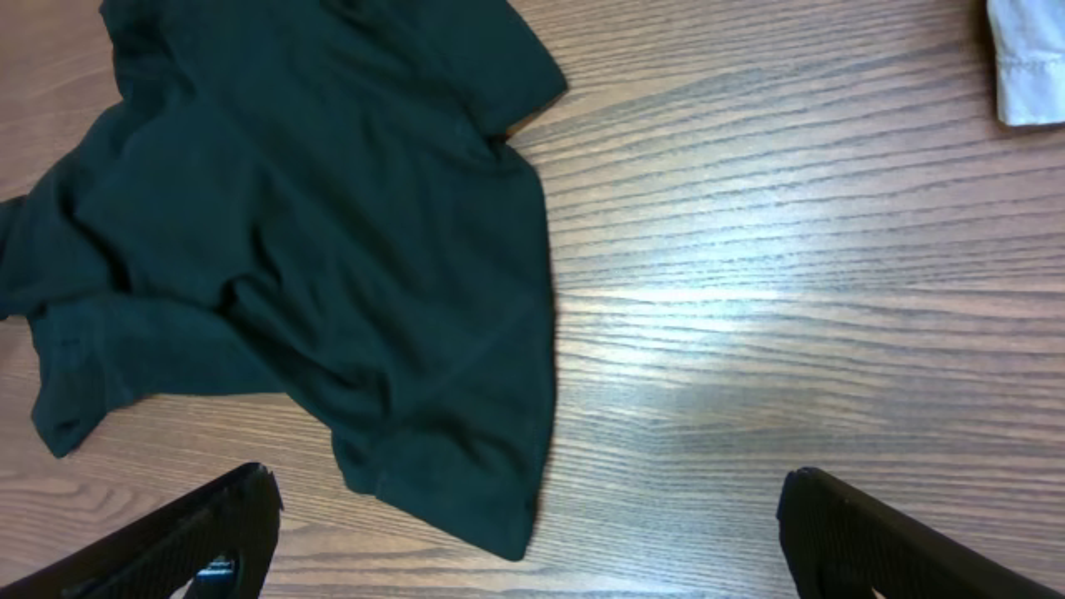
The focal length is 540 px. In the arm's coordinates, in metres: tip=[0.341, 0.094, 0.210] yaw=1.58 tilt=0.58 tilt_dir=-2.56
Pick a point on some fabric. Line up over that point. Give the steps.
Fabric: pixel (278, 238)
Spot straight below the gripper: (660, 378)
Gap right in the image ≈ -0.266 m
Gap up in the image ≈ 0.089 m
Image right, in the arm's axes = (cos(yaw), sin(yaw)) = (cos(1.58), sin(1.58)) = (-0.009, 1.000)
Image up, in the arm's axes = (-sin(yaw), cos(yaw)) = (-1.000, -0.009)
Move = gap right · image right + gap up · image up = -0.266 · (-0.009, 1.000) + 0.089 · (-1.000, -0.009) = (-0.087, -0.267) m
Goal = tip + move = (0.341, 0.094) + (-0.087, -0.267) = (0.254, -0.173) m
Length of the move = √((-0.087)² + (-0.267)²) = 0.281 m
Lined up already (within 0.02 m)? 0.281 ≥ 0.02, so no
